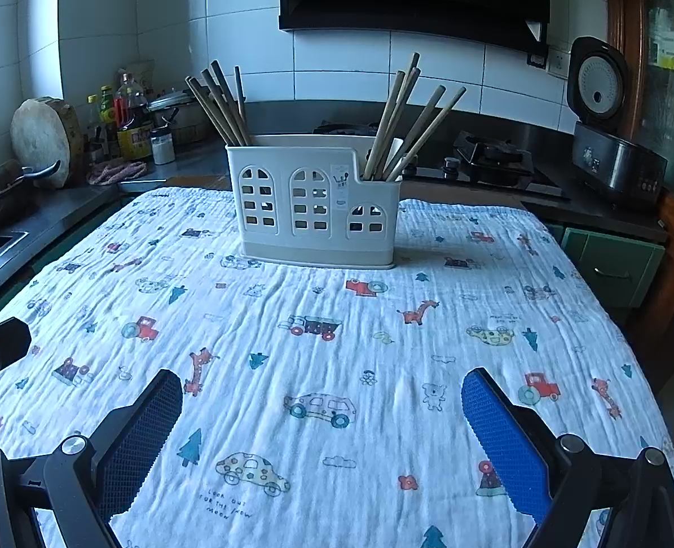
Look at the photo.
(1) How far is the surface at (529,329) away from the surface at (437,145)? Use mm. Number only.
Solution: 877
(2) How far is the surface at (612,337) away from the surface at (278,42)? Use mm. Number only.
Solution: 1230
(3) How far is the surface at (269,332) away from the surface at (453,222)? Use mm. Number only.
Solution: 356
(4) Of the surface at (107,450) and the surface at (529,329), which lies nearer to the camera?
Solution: surface at (107,450)
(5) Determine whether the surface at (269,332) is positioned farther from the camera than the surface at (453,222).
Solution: nope
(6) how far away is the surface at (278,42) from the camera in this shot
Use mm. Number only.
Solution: 999
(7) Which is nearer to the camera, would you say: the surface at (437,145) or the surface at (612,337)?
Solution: surface at (612,337)
